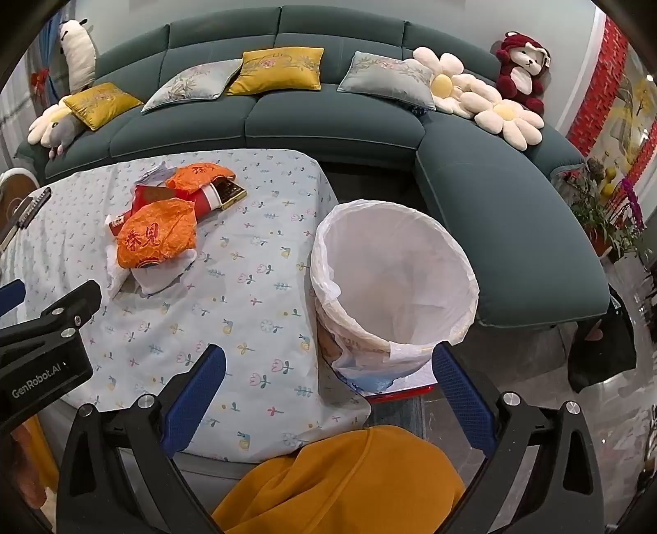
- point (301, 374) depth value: 0.266 m
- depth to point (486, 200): 0.596 m
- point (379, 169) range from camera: 1.264 m
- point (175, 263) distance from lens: 0.303 m
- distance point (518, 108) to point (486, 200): 1.095 m
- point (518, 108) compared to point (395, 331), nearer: Point (395, 331)
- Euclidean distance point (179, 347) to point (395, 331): 0.413 m
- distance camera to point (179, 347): 0.263 m
